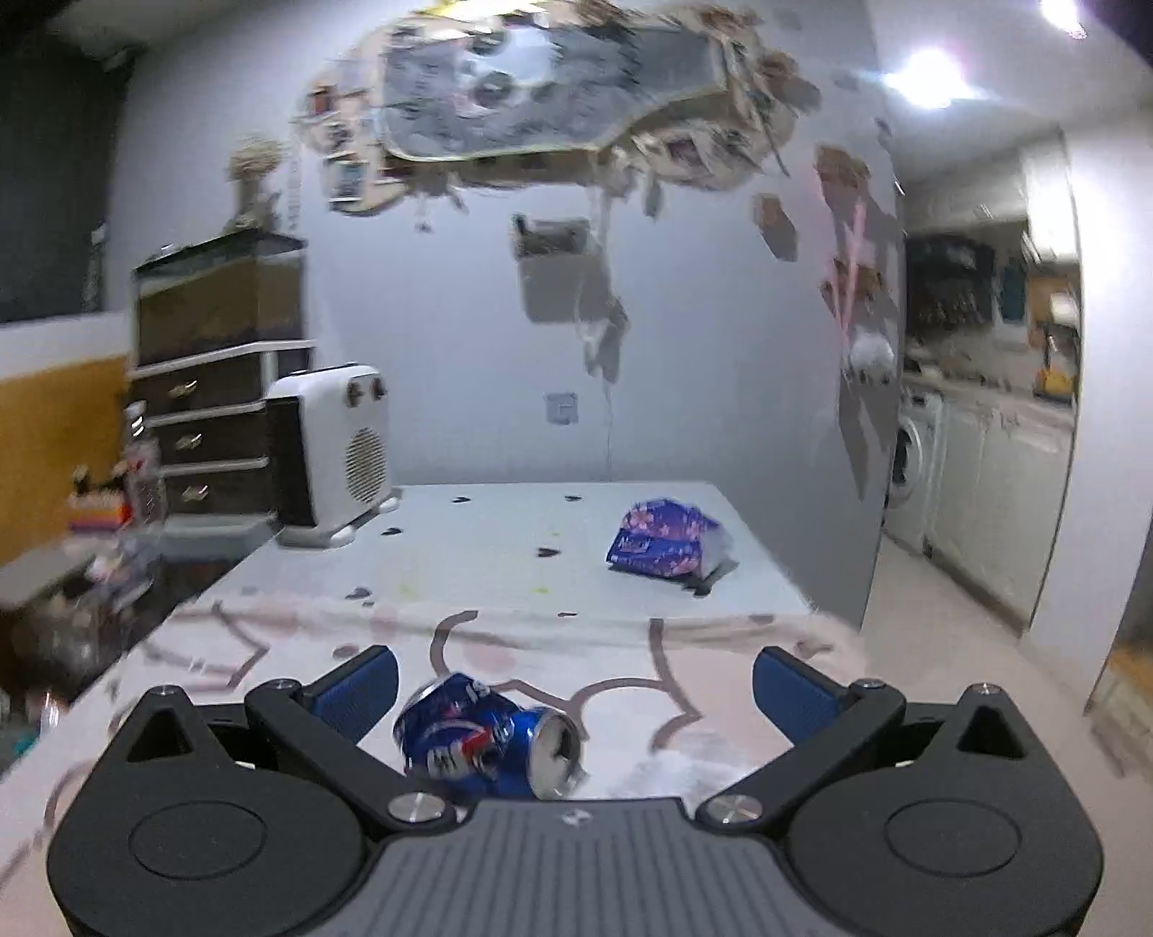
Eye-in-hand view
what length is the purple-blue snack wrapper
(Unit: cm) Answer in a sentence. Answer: The overall length of the purple-blue snack wrapper works out to 12.6 centimeters.
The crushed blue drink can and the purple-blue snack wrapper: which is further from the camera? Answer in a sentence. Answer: Between the purple-blue snack wrapper and the crushed blue drink can, the one that lies farther from the camera is the purple-blue snack wrapper.
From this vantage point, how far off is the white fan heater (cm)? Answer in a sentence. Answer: Looking through the camera, the white fan heater is about 67.2 centimeters away.
